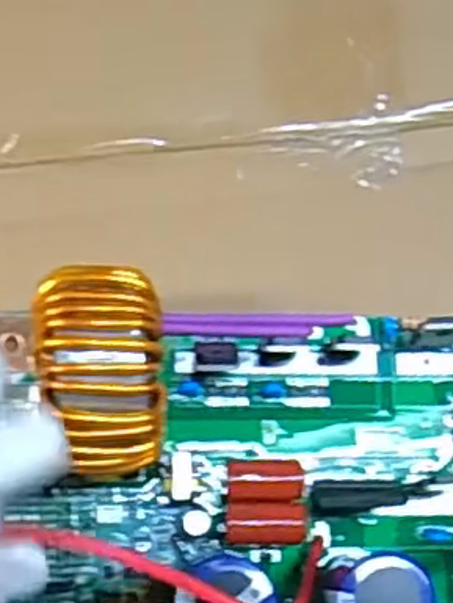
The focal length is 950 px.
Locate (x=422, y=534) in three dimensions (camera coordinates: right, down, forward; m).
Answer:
(0.070, 0.083, 0.328)

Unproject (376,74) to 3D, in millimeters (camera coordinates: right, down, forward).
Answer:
(59, -87, 378)

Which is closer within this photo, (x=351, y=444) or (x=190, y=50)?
(x=351, y=444)

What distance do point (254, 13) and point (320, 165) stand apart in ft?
0.209

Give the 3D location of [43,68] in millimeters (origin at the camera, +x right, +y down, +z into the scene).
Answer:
(-69, -87, 371)

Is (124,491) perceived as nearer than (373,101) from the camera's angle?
Yes

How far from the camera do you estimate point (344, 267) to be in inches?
14.28

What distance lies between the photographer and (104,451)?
285 mm

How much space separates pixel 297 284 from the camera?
1.180 ft

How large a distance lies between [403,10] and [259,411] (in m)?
0.169

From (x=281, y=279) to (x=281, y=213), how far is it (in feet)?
0.084

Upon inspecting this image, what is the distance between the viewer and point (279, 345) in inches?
13.61

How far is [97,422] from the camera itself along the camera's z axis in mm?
280

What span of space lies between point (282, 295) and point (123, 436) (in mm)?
101

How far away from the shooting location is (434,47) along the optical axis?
0.382 meters

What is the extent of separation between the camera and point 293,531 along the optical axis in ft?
1.013

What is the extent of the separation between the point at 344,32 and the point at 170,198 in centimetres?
9.5

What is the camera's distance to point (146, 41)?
14.77 inches

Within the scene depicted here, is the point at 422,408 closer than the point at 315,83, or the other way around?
the point at 422,408

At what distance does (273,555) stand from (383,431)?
0.060m

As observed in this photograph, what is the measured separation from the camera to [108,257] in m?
0.352
